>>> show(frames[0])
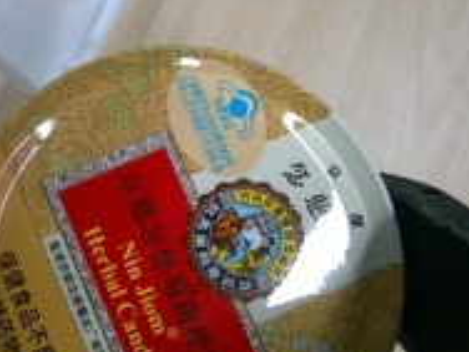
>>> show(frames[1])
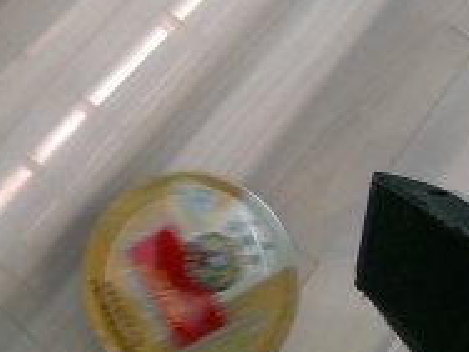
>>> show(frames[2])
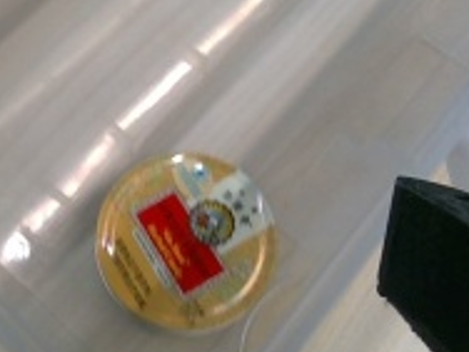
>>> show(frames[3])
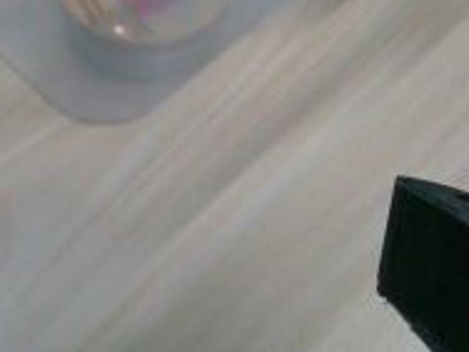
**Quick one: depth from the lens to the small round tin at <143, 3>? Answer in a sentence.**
The photo places the small round tin at <143, 3> at a depth of 245 mm.

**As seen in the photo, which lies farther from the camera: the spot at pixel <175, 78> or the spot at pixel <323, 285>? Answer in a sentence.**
In terms of distance to the camera, between the spot at pixel <175, 78> and the spot at pixel <323, 285> the larger belongs to the spot at pixel <175, 78>.

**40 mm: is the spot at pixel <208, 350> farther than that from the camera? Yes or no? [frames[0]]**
Yes

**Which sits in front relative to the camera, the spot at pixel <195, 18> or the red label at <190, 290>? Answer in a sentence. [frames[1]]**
Weighing the spot at pixel <195, 18> against the red label at <190, 290> for camera distance, the nearer is the red label at <190, 290>.

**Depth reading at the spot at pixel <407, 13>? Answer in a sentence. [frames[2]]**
The range from the camera to the spot at pixel <407, 13> is 293 mm.

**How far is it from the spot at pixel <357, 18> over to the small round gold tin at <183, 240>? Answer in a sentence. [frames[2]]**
Measured point to point, the spot at pixel <357, 18> and the small round gold tin at <183, 240> are 152 mm apart.

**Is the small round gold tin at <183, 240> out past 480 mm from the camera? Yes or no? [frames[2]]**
No

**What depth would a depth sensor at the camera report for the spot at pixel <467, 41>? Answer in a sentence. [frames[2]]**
The depth of the spot at pixel <467, 41> is 292 mm.

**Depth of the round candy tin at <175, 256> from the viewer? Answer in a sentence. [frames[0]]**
The round candy tin at <175, 256> sits 78 mm from the camera.

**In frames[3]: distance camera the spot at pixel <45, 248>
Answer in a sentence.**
The distance from the camera to the spot at pixel <45, 248> is 185 mm.

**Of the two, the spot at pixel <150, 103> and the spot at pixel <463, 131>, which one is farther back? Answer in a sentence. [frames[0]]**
Out of the spot at pixel <150, 103> and the spot at pixel <463, 131>, the one further from the camera is the spot at pixel <463, 131>.

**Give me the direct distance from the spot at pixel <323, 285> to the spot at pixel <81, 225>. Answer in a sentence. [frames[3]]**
The vector from the spot at pixel <323, 285> to the spot at pixel <81, 225> has a length of 87 mm.

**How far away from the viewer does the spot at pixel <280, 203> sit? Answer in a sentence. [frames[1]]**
The estimated depth of the spot at pixel <280, 203> from the camera is 225 mm.

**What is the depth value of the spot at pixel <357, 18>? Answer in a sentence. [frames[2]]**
From where the picture was taken, the spot at pixel <357, 18> is about 288 mm away.

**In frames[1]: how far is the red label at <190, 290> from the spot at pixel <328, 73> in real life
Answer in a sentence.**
In the real scene, the spot at pixel <328, 73> and the red label at <190, 290> are separated by 116 mm, point to point.

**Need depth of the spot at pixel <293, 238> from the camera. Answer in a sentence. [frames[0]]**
In camera coordinates, the spot at pixel <293, 238> has a depth of 82 mm.

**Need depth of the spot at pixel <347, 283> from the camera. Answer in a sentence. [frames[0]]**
The estimated depth of the spot at pixel <347, 283> from the camera is 84 mm.

